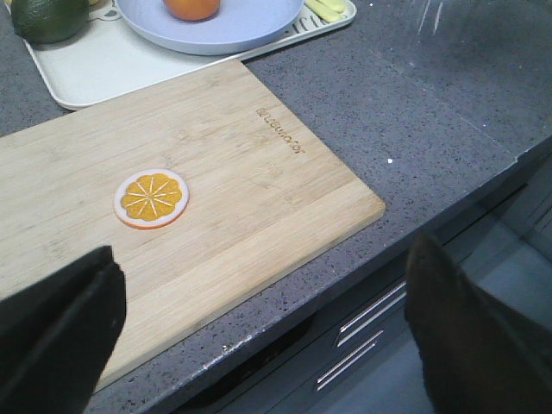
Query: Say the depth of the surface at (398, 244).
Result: 34.3 centimetres
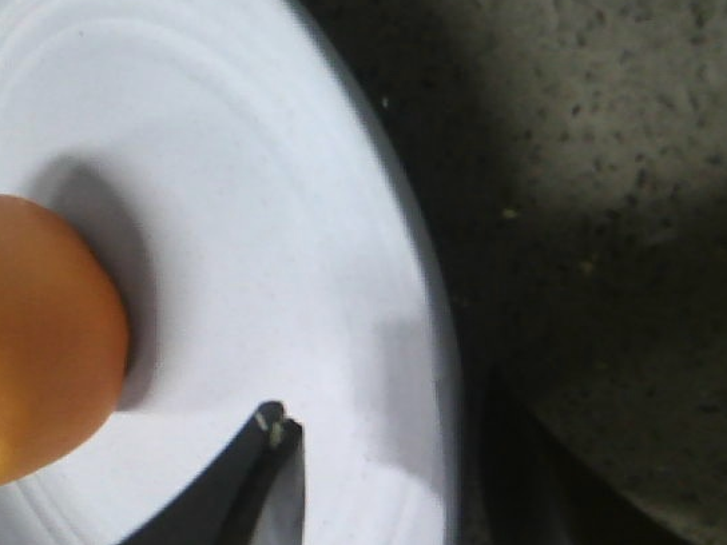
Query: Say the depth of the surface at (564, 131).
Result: 11.2 centimetres
